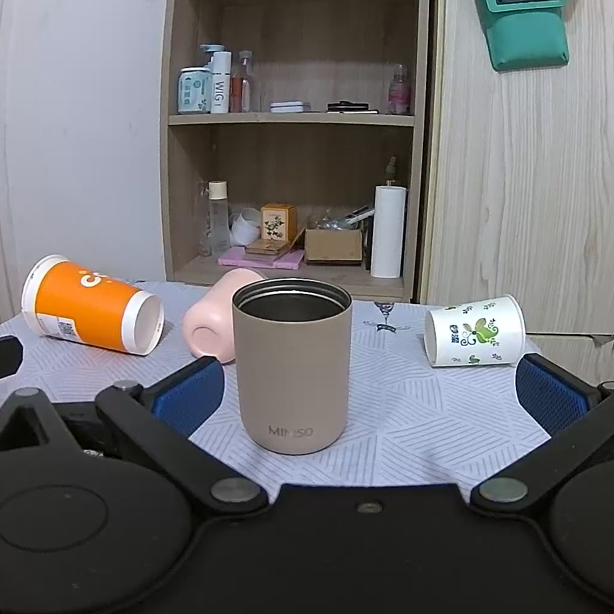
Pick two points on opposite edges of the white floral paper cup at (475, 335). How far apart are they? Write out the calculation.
Physical size ≈ 5.9 cm
Endpoints: (469, 303), (481, 366)
Size in the image = √((481 - 469)² + (366 - 303)²) = 64 px
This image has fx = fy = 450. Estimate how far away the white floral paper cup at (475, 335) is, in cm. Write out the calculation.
Depth = focal length · physical size / size in the image = 450 · 5.9 / 64 = 41.5 cm
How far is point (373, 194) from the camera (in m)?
1.059
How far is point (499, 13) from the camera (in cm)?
60.4
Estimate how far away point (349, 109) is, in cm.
89.6
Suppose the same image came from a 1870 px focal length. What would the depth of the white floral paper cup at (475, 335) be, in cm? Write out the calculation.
Depth = focal length · physical size / size in the image = 1870 · 5.9 / 64 = 172.4 cm
